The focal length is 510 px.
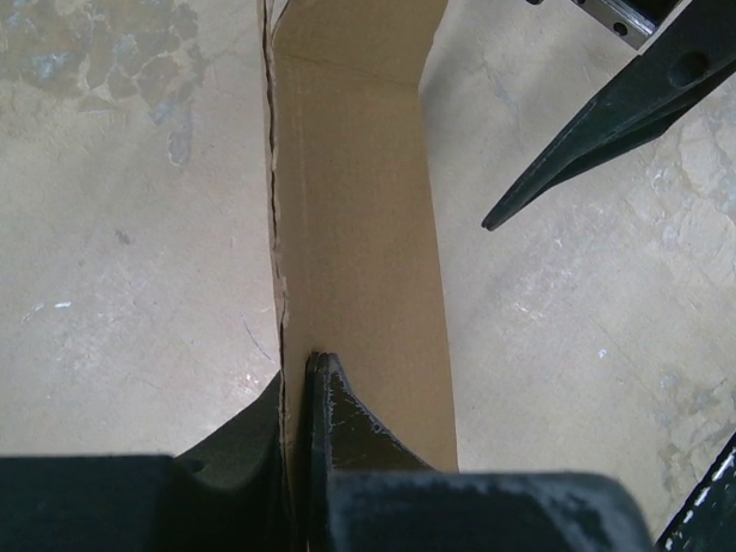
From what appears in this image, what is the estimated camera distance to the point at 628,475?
316mm

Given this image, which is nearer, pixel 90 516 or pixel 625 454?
pixel 90 516

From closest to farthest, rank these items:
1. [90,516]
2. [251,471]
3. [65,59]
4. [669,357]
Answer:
[90,516]
[251,471]
[65,59]
[669,357]

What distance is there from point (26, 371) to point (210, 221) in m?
0.14

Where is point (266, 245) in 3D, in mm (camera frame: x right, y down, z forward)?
(-59, -18, 296)

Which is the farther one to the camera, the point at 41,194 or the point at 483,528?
the point at 41,194

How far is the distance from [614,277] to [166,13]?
30.4 cm

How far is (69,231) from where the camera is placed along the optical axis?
0.29 meters

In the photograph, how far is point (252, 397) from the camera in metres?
0.30

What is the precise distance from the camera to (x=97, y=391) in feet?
0.96

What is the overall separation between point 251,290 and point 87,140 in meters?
0.13

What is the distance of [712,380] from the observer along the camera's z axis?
1.042ft

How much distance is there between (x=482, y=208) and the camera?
304 millimetres

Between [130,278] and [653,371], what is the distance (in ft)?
1.03

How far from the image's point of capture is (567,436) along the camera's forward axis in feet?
1.02

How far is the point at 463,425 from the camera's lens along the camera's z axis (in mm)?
308

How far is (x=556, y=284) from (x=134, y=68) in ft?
0.91

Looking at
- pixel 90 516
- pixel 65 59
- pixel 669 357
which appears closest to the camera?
pixel 90 516

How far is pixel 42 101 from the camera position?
284mm

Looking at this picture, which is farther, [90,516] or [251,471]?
[251,471]

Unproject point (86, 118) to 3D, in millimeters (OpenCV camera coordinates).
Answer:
(-163, -91, 286)

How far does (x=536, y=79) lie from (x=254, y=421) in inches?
10.99

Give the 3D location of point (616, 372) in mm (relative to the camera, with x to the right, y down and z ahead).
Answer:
(148, 58, 313)
